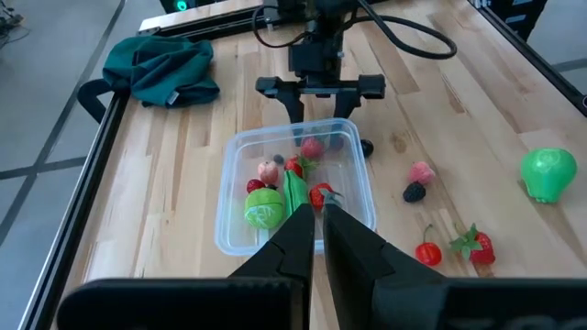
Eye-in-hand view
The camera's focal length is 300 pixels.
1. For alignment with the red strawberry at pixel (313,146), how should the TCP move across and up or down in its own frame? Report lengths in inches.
0.6 inches right, then 2.5 inches down
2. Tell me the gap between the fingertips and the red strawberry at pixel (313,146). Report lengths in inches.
13.0 inches
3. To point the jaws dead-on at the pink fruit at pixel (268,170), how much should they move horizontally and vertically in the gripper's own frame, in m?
0.050 meters left, then 0.091 meters down
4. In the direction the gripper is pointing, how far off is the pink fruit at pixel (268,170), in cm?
29.5 centimeters
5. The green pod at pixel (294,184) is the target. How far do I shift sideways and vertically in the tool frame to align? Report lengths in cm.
1.2 centimeters left, then 10.0 centimeters down
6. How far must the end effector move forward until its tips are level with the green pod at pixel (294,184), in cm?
26.6 centimeters
